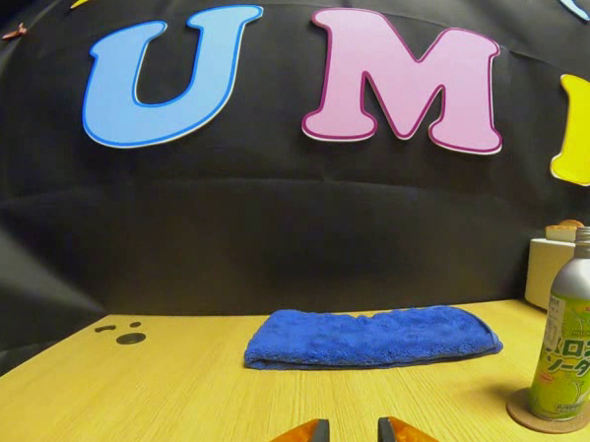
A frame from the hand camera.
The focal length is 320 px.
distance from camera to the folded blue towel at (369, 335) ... 42.0 cm.
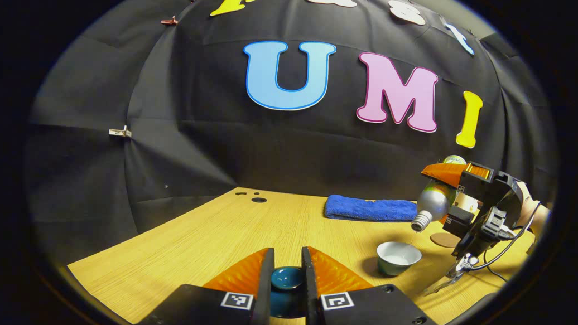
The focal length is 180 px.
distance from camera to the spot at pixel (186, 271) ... 18.7 cm.
